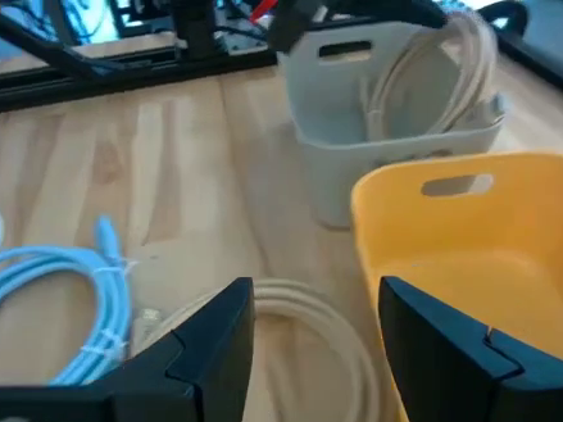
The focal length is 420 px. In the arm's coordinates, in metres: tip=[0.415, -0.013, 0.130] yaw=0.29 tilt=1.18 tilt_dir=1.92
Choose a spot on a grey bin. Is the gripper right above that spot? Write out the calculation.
Grey bin: at (441, 64)
Where the gripper would land: below the picture
Gap right in the picture ≈ 0.107 m
Gap up in the picture ≈ 0.270 m
Picture right, in the arm's axes = (cos(yaw), sin(yaw)) = (cos(0.29), sin(0.29)) = (0.958, 0.286)
Picture up, in the arm's axes = (-sin(yaw), cos(yaw)) = (-0.286, 0.958)
Move = gap right * picture right + gap up * picture up = 0.107 * (0.958, 0.286) + 0.270 * (-0.286, 0.958) = (0.025, 0.289) m
New position = tip + move = (0.415, -0.013) + (0.025, 0.289) = (0.440, 0.276) m
Length of the move = sqrt(0.025^2 + 0.289^2) = 0.290 m
Lined up (within 0.02 m)? 0.290 >= 0.02, so no
